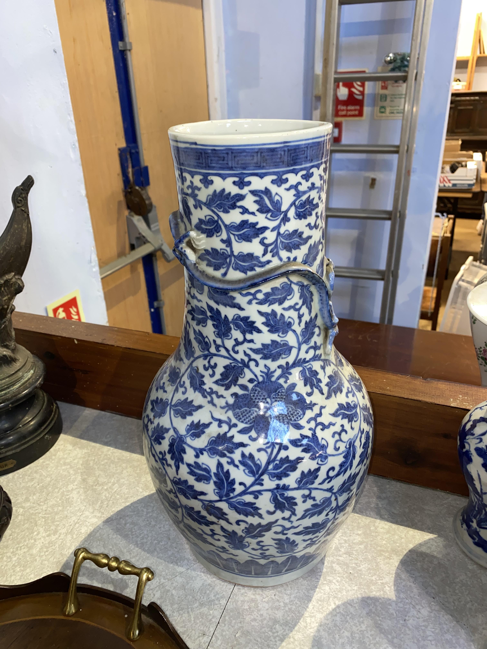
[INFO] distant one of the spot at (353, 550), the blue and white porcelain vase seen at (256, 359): the spot at (353, 550)
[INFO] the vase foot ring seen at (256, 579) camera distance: 670 mm
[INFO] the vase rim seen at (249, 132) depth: 634 mm
